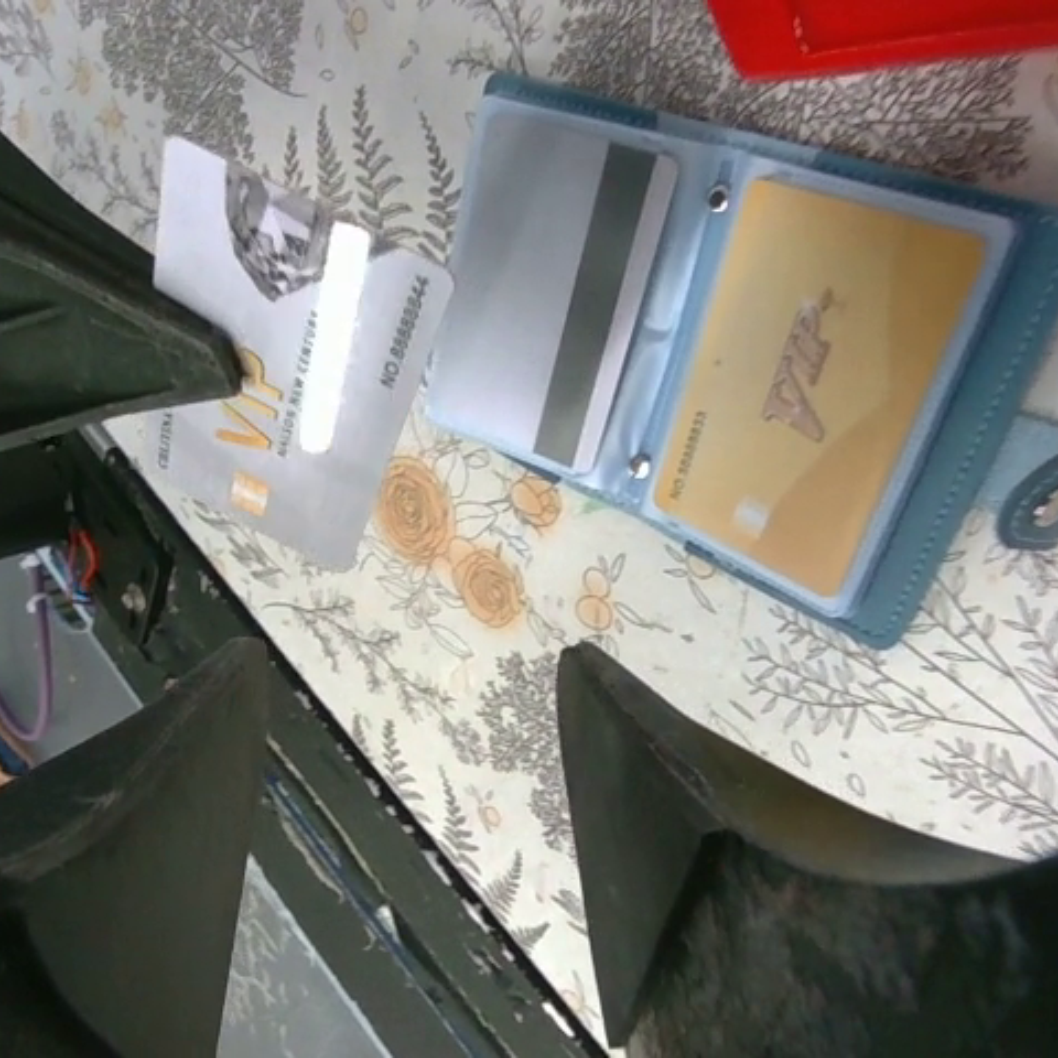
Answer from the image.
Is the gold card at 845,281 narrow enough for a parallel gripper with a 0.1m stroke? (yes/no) yes
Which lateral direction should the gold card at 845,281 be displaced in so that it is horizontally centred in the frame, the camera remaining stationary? left
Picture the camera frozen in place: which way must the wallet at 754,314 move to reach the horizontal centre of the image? left
